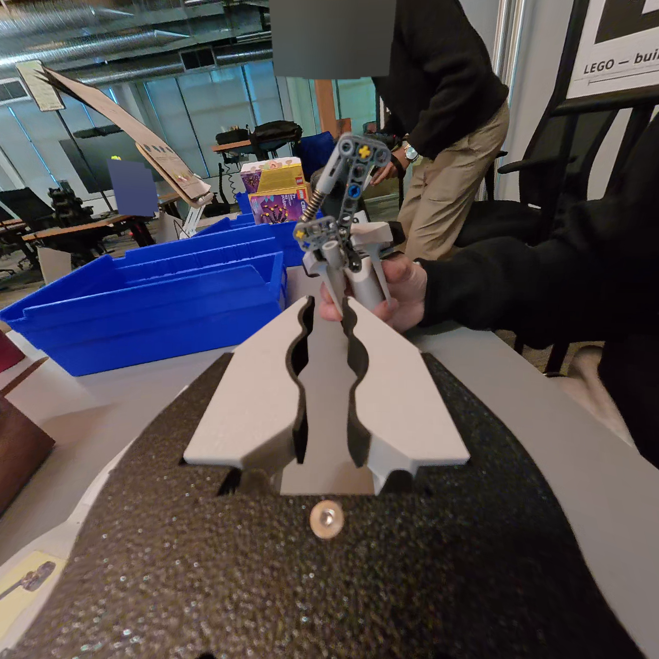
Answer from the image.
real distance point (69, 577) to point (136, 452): 0.9 inches
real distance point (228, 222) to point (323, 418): 28.9 inches
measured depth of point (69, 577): 1.8 inches
